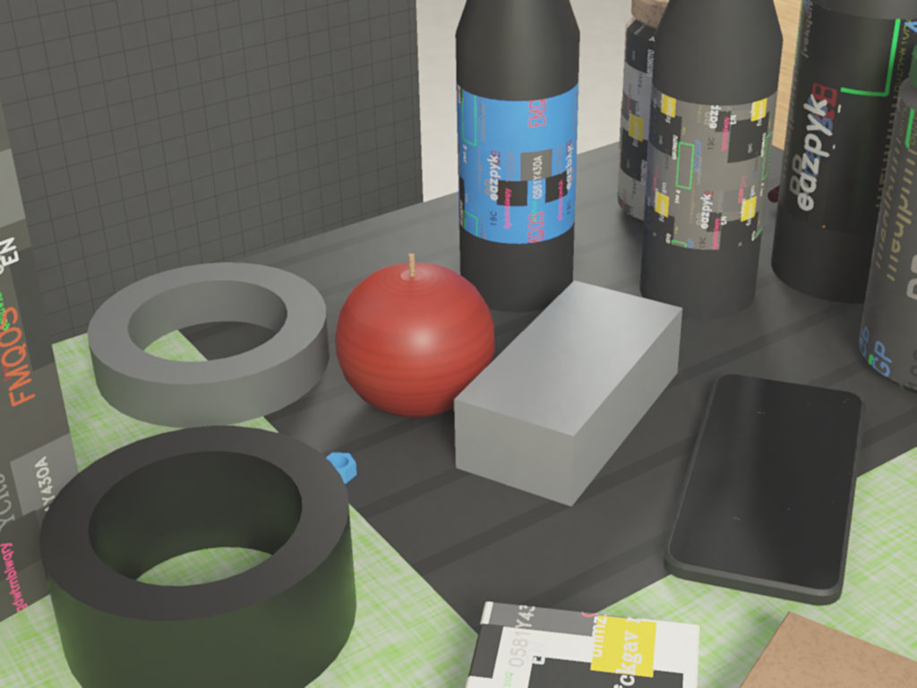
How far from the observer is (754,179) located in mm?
652

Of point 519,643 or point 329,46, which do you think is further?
point 329,46

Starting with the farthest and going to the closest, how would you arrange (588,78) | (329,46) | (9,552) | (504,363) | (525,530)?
(588,78)
(329,46)
(504,363)
(525,530)
(9,552)

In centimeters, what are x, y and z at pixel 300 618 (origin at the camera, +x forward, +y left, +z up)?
(46.2, 5.4, -9.4)

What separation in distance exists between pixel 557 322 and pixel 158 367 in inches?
7.18

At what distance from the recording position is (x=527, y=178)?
2.153ft

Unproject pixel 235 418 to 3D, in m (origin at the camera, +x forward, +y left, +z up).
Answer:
(0.615, 0.102, -0.034)

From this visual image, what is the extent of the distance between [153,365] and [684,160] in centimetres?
26.7

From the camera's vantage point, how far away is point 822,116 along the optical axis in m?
0.656

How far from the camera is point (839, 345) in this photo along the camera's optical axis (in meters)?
0.663

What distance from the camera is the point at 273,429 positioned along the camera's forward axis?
2.009ft

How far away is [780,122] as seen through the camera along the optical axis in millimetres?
2389

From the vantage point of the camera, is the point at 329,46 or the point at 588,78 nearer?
the point at 329,46

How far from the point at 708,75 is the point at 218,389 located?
264 mm

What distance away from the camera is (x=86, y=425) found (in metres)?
0.617

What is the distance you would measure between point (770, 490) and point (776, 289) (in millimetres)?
184

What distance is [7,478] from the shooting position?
0.487 meters

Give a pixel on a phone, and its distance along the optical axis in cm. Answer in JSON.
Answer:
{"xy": [770, 491], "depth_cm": 55.4}
